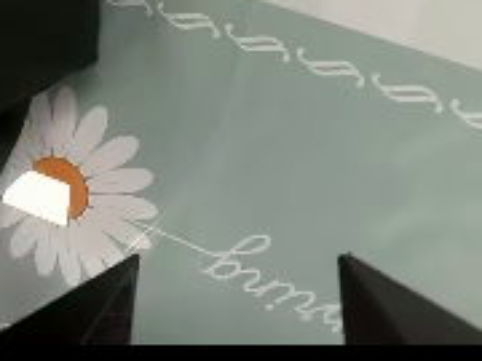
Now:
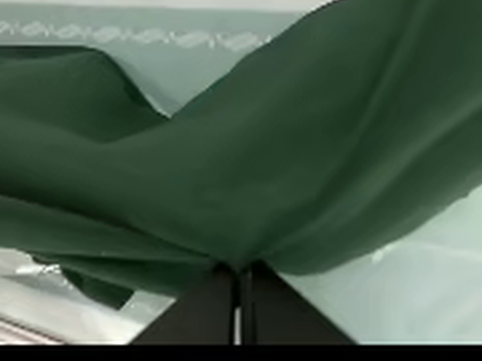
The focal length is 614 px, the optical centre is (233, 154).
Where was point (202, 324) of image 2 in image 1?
on the gripper
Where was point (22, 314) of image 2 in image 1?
out of view
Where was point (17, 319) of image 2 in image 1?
out of view
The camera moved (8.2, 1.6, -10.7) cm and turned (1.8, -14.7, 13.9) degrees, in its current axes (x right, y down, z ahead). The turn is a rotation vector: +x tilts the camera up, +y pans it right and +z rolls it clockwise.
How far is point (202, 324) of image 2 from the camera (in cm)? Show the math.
Match in image 1: it moves with the camera, so can't triangulate
Estimated depth ≈ 14.1 cm
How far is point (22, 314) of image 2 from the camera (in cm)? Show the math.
Match in image 1: out of view, so can't triangulate
Estimated depth ≈ 61.5 cm
